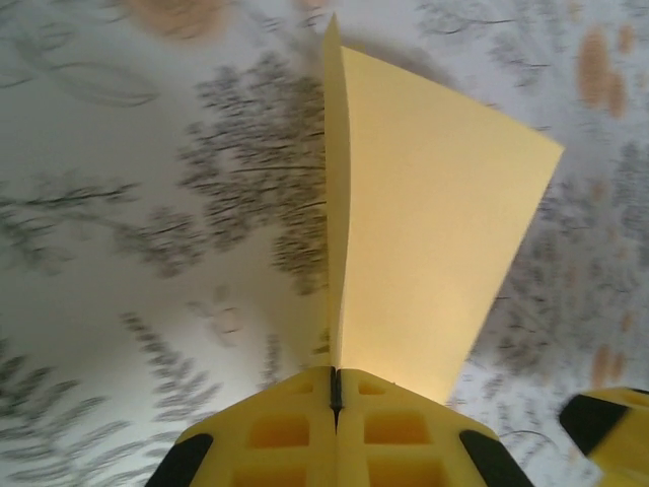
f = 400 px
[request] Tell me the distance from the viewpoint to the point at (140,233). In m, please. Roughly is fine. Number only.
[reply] 0.10
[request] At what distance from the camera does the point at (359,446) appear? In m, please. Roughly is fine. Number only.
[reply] 0.06
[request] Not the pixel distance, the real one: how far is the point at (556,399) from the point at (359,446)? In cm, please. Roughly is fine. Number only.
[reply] 26
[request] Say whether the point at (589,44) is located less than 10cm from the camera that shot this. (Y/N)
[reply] N
